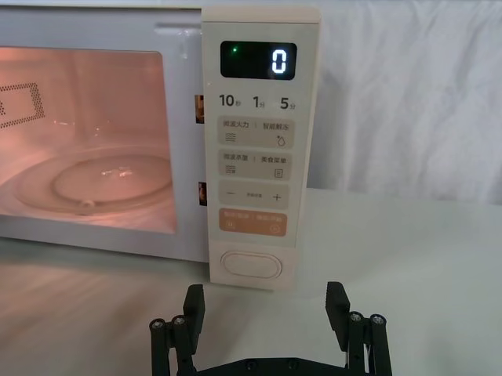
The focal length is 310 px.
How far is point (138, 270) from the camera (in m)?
0.33
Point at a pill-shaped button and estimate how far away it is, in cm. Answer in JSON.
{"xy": [251, 265], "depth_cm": 28.8}
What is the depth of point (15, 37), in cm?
22.6
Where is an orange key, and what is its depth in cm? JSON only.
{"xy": [252, 223], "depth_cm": 26.8}
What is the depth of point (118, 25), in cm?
21.5
